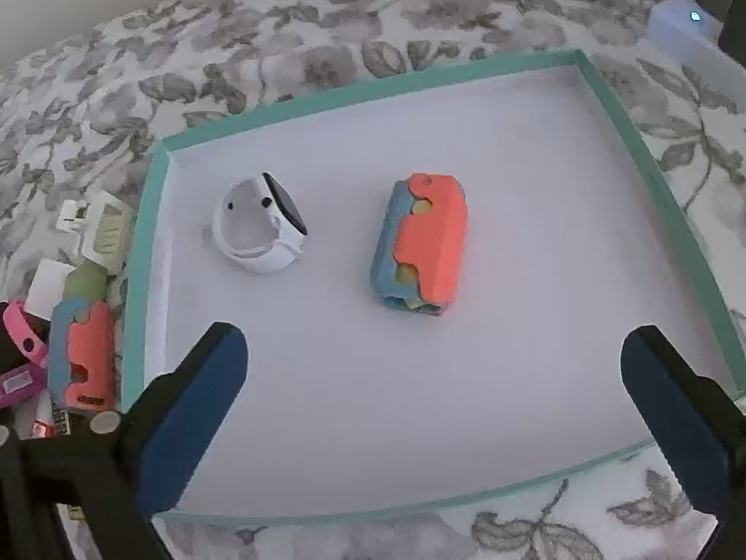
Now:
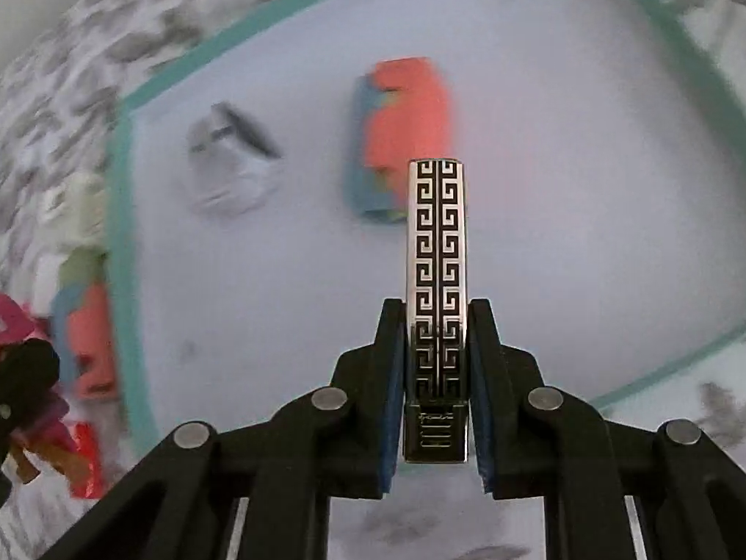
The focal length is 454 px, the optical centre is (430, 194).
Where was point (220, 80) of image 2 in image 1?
[259, 148]
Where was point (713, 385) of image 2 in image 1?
[652, 471]
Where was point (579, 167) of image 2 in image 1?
[566, 288]
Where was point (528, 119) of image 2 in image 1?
[529, 243]
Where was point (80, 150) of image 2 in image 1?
[98, 168]
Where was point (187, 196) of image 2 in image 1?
[210, 246]
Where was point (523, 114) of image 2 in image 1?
[525, 238]
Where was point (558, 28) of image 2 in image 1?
[564, 169]
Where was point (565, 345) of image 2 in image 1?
[537, 428]
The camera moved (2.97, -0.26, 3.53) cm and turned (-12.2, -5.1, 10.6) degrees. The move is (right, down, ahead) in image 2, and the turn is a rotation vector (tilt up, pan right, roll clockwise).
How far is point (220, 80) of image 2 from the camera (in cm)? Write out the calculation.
In image 1: (259, 148)
Lens distortion: too large to triangulate
Estimated depth ≈ 25.1 cm
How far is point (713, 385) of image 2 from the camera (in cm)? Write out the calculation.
In image 1: (652, 471)
Lens distortion: too large to triangulate
Estimated depth ≈ 14.0 cm
